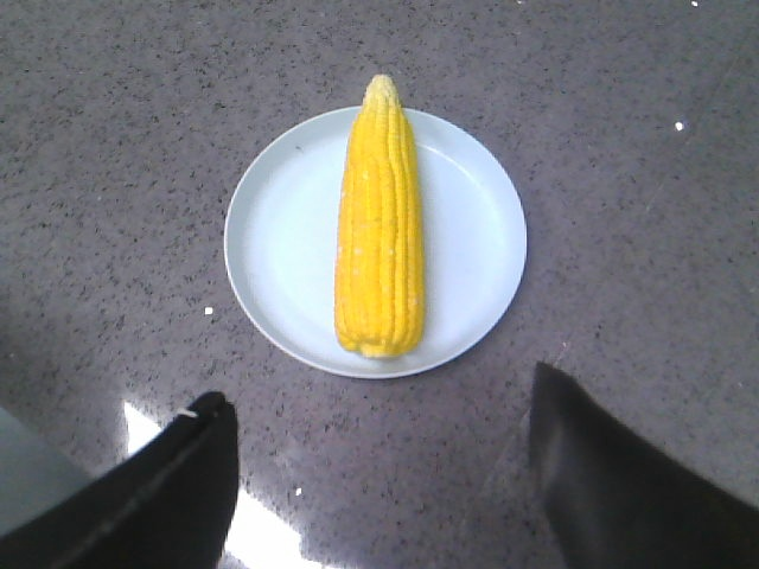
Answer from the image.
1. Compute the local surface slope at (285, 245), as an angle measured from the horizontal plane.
2°
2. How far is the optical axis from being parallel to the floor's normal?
20°
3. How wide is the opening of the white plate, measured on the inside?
17.4 centimetres
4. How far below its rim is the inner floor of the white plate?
1.7 centimetres
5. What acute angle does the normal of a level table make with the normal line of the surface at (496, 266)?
36°
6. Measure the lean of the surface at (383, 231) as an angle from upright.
86°
